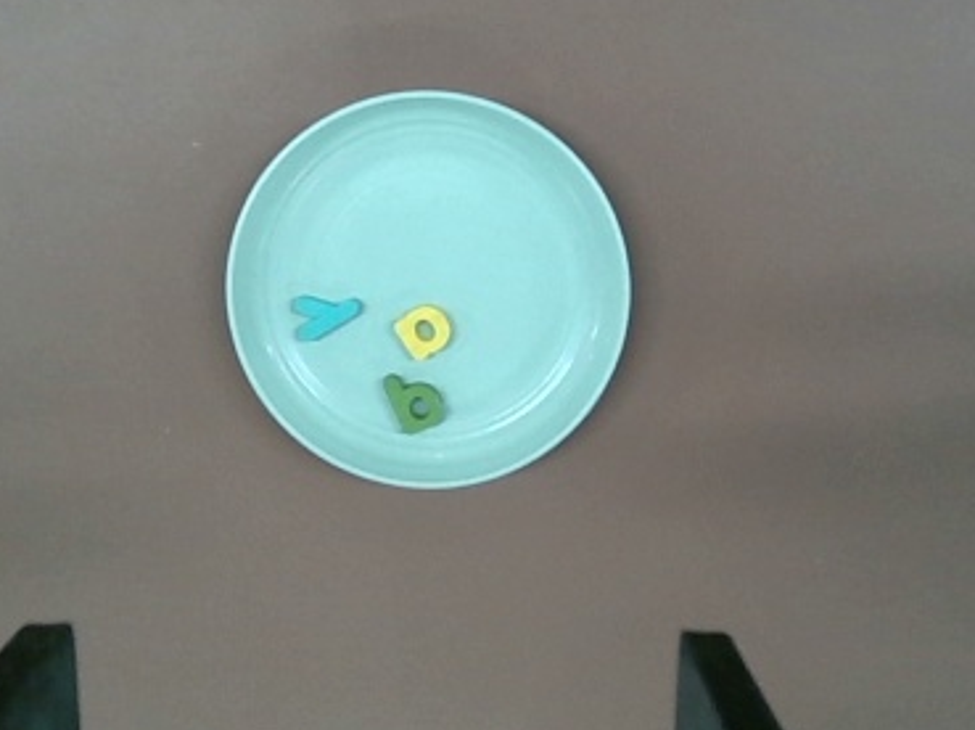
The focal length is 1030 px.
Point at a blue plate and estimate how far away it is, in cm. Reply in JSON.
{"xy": [413, 199], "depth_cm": 51.4}
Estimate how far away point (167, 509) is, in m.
0.557
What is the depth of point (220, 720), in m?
0.577
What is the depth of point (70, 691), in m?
0.148
